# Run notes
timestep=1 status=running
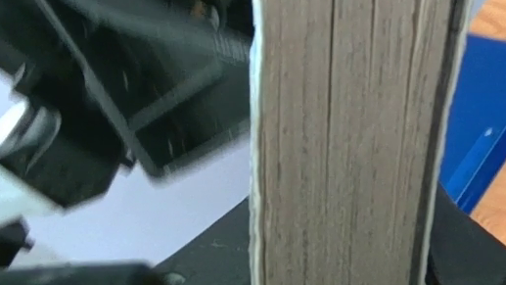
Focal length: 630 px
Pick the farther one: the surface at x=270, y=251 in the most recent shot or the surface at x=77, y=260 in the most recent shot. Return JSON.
{"answer": "surface at x=77, y=260 in the most recent shot"}

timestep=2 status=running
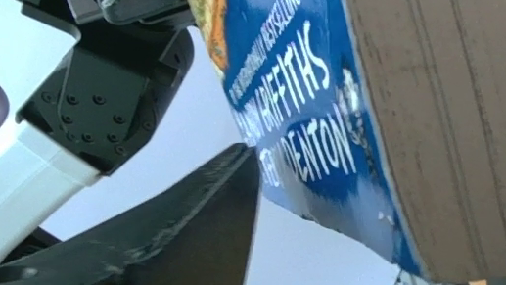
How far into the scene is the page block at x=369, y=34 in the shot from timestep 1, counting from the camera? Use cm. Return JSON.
{"answer_cm": 6}

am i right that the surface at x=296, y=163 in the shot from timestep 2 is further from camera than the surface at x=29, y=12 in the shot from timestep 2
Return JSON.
{"answer": false}

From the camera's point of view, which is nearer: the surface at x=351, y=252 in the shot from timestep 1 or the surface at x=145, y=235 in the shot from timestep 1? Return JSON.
{"answer": "surface at x=351, y=252 in the shot from timestep 1"}

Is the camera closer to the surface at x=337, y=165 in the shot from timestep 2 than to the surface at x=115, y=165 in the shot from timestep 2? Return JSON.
{"answer": true}

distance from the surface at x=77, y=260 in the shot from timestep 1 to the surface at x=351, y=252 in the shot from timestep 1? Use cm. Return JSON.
{"answer_cm": 91}

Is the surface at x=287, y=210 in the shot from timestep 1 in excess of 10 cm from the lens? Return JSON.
{"answer": false}

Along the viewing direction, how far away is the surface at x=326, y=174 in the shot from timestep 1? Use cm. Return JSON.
{"answer_cm": 7}

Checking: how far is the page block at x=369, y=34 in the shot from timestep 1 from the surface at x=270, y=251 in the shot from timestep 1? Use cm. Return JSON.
{"answer_cm": 3}

